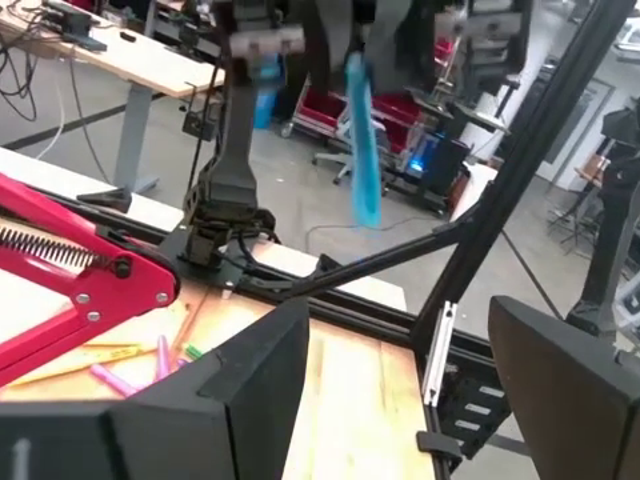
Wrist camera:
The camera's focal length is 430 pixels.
the spot at (478, 140) range from camera ... 3.66 metres
Euclidean the spot at (568, 328)–the spot at (411, 174) ... 3.91 metres
larger camera distance the spot at (411, 359) or the spot at (324, 131) ... the spot at (324, 131)
farther one between the spot at (143, 123) and the spot at (568, 328) ... the spot at (143, 123)
Distance (the spot at (143, 123), the spot at (411, 359)) ... 1.95 metres
